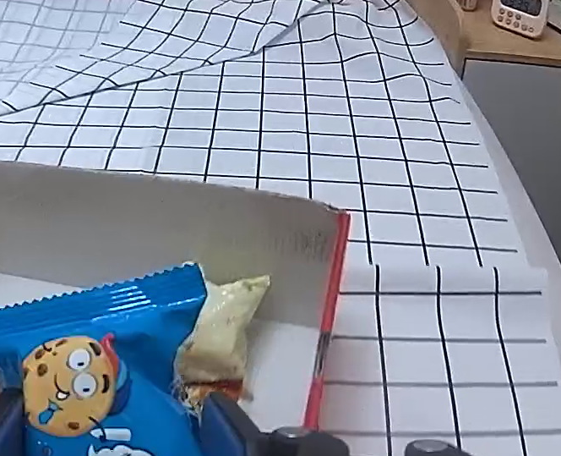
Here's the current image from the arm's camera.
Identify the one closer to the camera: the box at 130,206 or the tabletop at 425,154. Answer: box
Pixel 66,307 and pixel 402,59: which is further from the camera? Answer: pixel 402,59
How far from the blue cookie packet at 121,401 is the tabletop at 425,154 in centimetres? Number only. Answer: 53.2
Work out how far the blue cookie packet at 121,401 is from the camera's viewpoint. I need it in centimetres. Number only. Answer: 12.8
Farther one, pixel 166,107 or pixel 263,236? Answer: pixel 166,107
